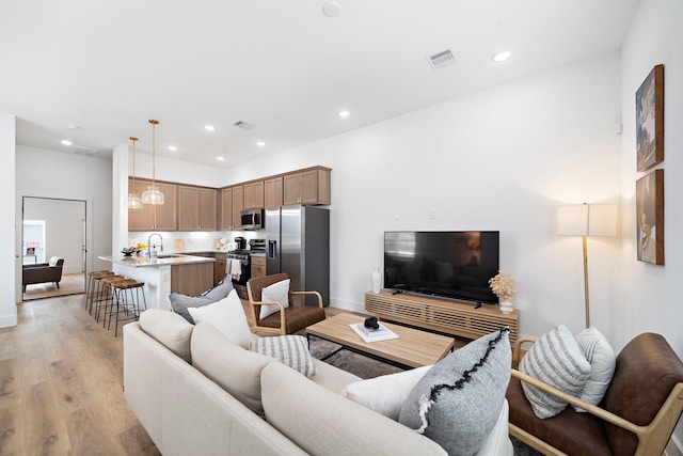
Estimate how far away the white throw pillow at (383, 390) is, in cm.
103.1
